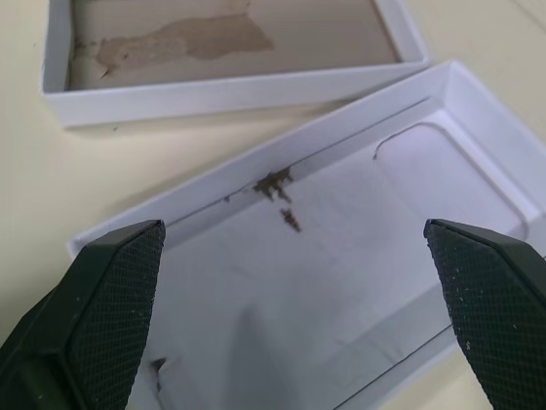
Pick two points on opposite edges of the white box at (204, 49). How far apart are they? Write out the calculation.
True span ≈ 20.3 cm
Edges: (45, 49), (425, 49)
Apparent span = 425 - 45 = 380 px
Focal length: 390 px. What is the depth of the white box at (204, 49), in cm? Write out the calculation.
Distance from the camera = focal length · true span / apparent span = 390 · 20.3 / 380 = 20.8 cm
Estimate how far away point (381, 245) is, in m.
0.182
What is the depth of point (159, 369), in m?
0.151
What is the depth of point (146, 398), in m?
0.146
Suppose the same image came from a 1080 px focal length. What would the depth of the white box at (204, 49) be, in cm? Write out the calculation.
Distance from the camera = focal length · true span / apparent span = 1080 · 20.3 / 380 = 57.7 cm
